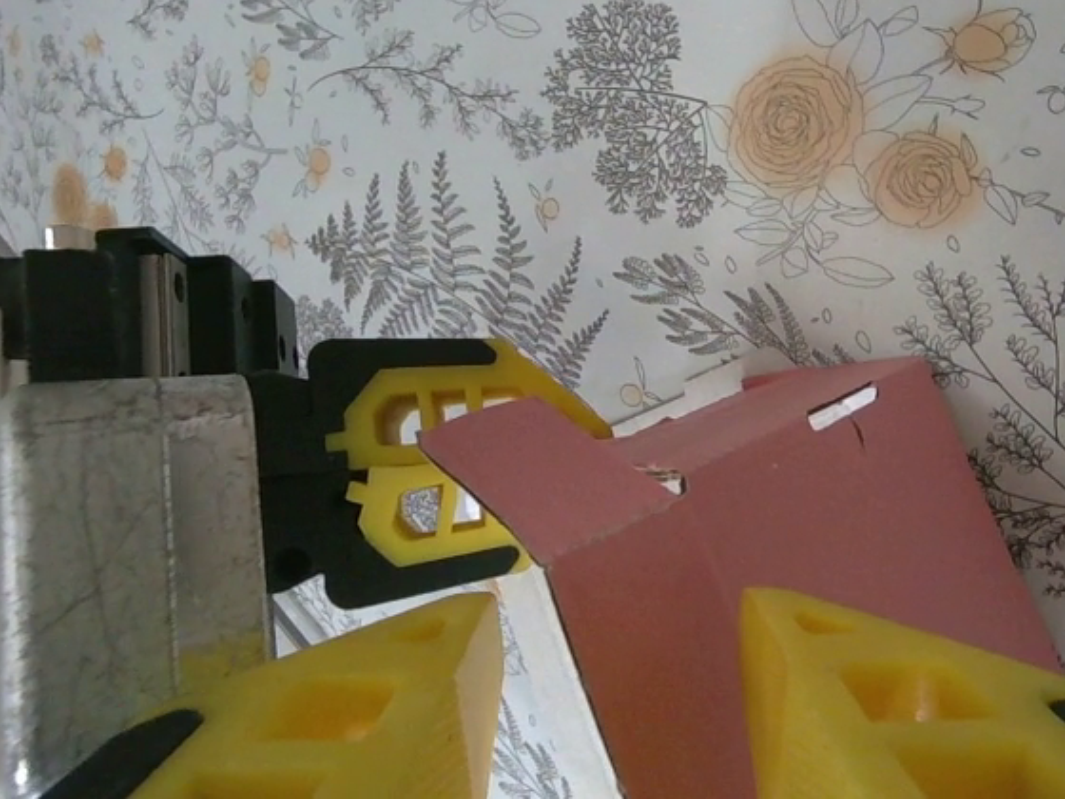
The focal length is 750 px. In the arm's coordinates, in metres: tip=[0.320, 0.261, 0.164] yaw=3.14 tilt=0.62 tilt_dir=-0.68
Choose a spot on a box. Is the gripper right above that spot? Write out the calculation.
Box: at (860, 474)
Spot straight below the gripper: (673, 580)
Gap right in the picture ≈ 0.013 m
Gap up in the picture ≈ 0.001 m
Picture right, in the arm's axes = (cos(yaw), sin(yaw)) = (cos(3.14), sin(3.14)) = (-1.000, 0.002)
Picture up, in the arm's axes = (-sin(yaw), cos(yaw)) = (-0.002, -1.000)
Move = gap right * picture right + gap up * picture up = 0.013 * (-1.000, 0.002) + 0.001 * (-0.002, -1.000) = (-0.013, -0.001) m
Goal = tip + move = (0.320, 0.261) + (-0.013, -0.001) = (0.307, 0.260) m
Length of the move = sqrt((-0.013)^2 + (-0.001)^2) = 0.013 m
Lined up (within 0.02 m)? 0.013 < 0.02, so yes
